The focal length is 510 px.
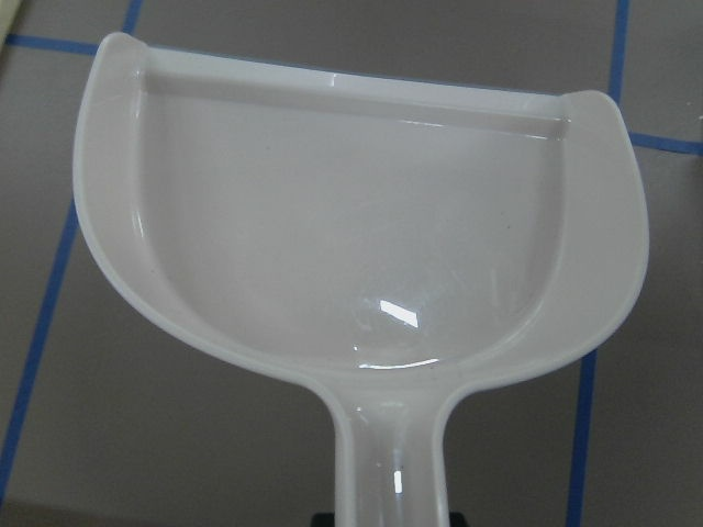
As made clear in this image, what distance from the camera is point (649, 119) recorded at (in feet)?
1.221

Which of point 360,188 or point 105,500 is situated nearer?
point 360,188

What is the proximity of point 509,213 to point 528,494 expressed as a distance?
19.5cm

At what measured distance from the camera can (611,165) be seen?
227mm

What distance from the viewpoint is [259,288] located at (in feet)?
0.687

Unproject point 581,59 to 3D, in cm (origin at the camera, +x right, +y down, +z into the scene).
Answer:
(17.1, -15.4, 38.0)

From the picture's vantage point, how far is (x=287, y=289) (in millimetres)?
211

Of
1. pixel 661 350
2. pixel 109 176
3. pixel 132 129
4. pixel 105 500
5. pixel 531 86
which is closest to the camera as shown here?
pixel 109 176

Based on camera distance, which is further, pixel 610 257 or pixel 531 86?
pixel 531 86

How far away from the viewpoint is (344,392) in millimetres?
154

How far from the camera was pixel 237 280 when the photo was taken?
209mm

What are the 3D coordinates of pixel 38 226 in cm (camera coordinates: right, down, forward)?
(-20.8, -2.7, 33.9)

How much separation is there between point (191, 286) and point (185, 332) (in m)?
0.042

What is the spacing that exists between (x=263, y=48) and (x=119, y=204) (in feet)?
0.731

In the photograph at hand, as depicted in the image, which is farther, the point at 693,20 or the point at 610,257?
the point at 693,20

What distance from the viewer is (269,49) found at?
373 mm

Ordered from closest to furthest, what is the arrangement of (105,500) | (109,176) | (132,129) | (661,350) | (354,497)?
(354,497), (109,176), (132,129), (105,500), (661,350)

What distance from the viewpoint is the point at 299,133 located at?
23.5 centimetres

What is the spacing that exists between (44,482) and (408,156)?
0.958 feet

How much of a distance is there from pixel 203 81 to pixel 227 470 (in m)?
0.228

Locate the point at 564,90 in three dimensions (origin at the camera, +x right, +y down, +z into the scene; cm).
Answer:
(15.6, -13.0, 37.6)

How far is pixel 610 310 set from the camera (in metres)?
0.184

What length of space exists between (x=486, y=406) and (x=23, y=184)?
0.342 meters
